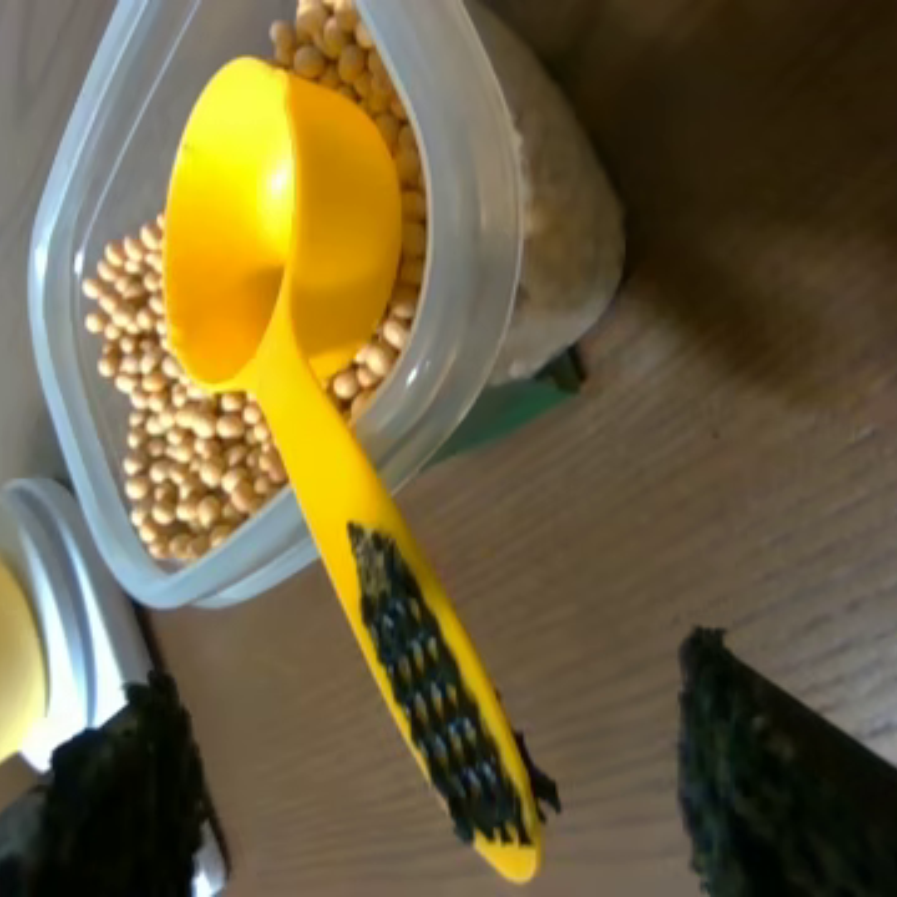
Operator: Hit the white scale at (26, 522) from its right side, as seen in the image: would it move toward the picture's middle?
Robot: no
Operator: If only the left half of the picture were kept, would the part of the white scale at (26, 522) be cropped out?
Robot: no
Operator: In a right-to-left scan of the image, is the bright yellow scoop at (252, 133) met after or before the midpoint?
Robot: after
